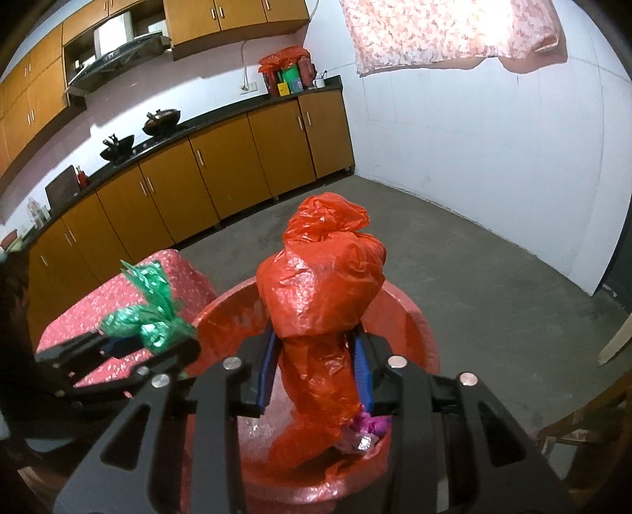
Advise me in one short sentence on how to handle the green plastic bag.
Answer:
Grip it gently by the gathered plastic so that it doesn't tear.
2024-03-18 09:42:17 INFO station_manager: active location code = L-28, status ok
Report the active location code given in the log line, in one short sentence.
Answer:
The active location code is L-28.
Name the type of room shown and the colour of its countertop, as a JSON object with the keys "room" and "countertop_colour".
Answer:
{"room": "kitchen", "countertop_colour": "black"}
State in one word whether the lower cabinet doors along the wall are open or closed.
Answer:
Closed
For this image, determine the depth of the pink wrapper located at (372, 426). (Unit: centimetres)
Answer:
19.2
